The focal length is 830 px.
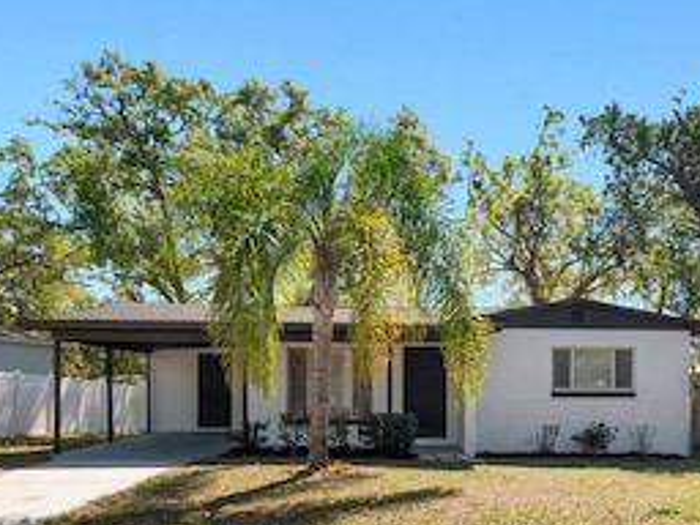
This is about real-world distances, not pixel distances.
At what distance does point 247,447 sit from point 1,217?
22.9 meters

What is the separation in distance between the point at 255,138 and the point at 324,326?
20159 millimetres

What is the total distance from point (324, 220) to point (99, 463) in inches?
252

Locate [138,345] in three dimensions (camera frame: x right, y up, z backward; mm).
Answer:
(-4406, -1842, -18399)

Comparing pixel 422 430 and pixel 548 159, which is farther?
pixel 548 159

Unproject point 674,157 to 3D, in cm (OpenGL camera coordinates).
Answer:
(1072, 347, -2699)

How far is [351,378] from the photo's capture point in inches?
681

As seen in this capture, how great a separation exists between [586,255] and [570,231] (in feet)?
3.67

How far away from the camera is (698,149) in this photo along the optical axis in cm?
2604

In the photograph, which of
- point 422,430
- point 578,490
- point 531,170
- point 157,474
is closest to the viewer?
point 578,490

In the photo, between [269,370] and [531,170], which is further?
[531,170]

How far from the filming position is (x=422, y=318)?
42.0 feet

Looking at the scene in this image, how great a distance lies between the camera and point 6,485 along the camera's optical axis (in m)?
12.5

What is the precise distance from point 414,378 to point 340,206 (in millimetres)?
6358

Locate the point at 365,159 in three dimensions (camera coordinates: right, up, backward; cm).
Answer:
(27, 138, -1194)

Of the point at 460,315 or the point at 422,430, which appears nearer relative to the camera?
the point at 460,315

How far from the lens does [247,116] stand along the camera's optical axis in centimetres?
3361

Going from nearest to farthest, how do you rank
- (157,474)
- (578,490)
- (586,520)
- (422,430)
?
(586,520)
(578,490)
(157,474)
(422,430)

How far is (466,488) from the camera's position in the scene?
11.4 metres

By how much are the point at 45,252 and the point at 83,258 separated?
382 cm

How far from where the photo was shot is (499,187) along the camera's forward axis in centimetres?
3203

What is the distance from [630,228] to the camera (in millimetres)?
29533

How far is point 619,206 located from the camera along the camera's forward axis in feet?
97.5
